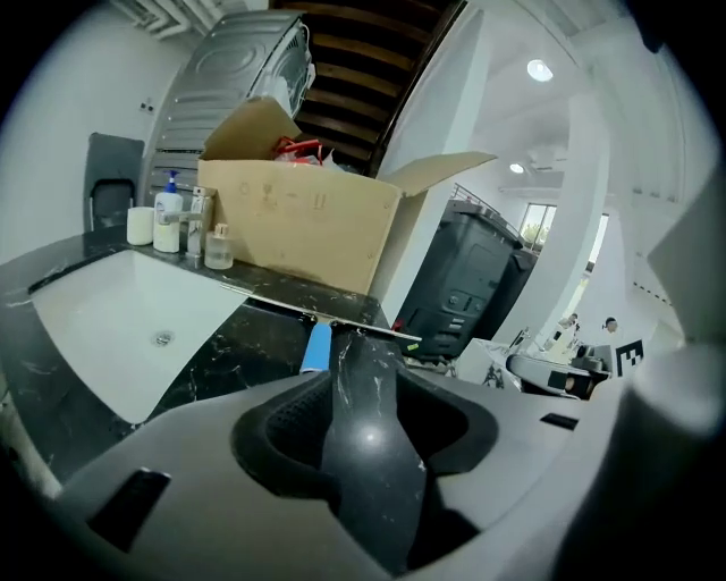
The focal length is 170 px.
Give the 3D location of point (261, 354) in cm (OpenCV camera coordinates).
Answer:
(-13.3, 8.6, 19.8)

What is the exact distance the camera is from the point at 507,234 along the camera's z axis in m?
0.752

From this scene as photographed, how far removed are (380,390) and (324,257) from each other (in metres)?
0.328

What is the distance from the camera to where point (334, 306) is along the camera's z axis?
0.376 metres

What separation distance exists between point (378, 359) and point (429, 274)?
0.752 m

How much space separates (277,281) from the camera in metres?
0.389

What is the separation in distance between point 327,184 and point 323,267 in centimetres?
20.1

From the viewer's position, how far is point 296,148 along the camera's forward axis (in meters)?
0.388

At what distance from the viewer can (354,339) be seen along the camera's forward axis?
29.6 cm

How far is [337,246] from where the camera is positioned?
16.11 inches

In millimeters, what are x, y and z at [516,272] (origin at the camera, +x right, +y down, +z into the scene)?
(1157, -126, 1032)

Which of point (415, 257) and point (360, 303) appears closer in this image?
point (360, 303)

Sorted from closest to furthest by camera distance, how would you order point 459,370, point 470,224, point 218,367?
point 218,367 < point 459,370 < point 470,224

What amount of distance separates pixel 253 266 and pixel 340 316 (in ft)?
0.937

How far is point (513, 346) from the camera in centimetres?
59.8

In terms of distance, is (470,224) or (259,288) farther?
(470,224)

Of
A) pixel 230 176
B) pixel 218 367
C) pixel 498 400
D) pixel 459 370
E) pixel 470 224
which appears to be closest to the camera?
pixel 498 400

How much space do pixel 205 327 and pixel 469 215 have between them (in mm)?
1047

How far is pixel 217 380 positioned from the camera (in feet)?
0.461

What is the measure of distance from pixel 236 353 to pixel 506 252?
127.4 centimetres

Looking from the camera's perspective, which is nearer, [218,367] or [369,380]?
[218,367]

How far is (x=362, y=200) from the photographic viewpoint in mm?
350

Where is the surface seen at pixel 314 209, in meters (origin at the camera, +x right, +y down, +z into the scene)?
(-0.108, -0.181, 0.358)
